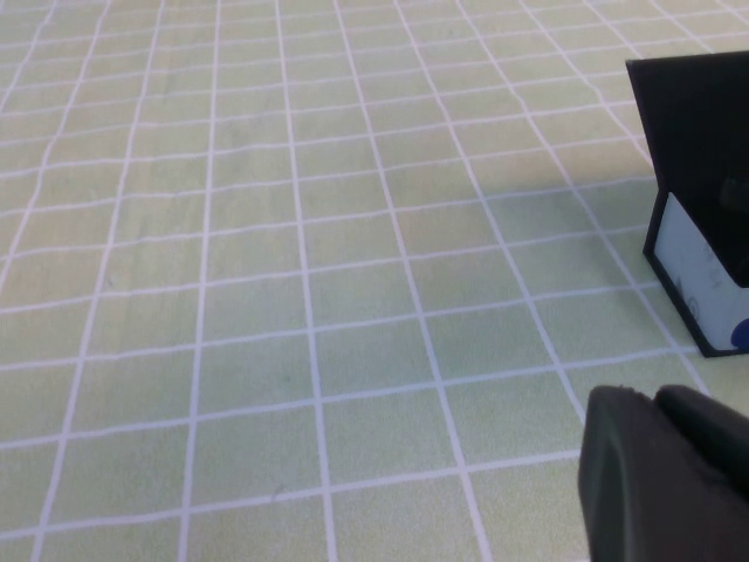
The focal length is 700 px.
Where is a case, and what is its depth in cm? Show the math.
Pixel: (700, 152)
Opposite edges: (687, 57), (711, 357)
Apparent span = sqrt((711 - 687)^2 + (357 - 57)^2) = 301 px
Real span: about 11.7 cm
Distance = focal length * real span / apparent span = 700 * 11.7 / 301 = 27.2 cm
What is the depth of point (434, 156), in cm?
40.2
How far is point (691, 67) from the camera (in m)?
0.28
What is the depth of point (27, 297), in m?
0.34
